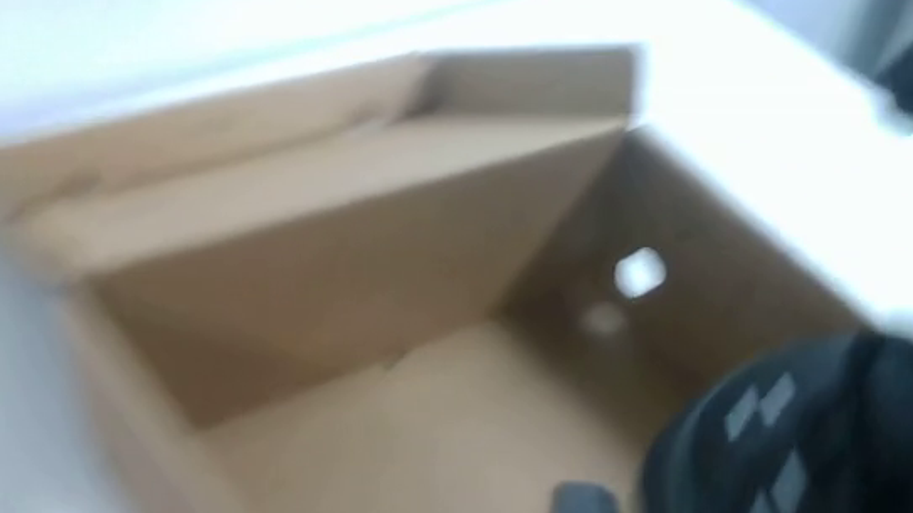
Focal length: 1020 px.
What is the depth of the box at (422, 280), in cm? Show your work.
True size ≈ 31.6 cm
Edges: (125, 486), (644, 128)
Size in pixels = sqrt((644 - 125)^2 + (486 - 128)^2) = 630 px
Distance = focal length * true size / size in pixels = 1020 * 31.6 / 630 = 51.2 cm
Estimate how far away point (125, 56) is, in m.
0.651
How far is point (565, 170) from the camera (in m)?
0.548
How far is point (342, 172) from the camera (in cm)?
51.4
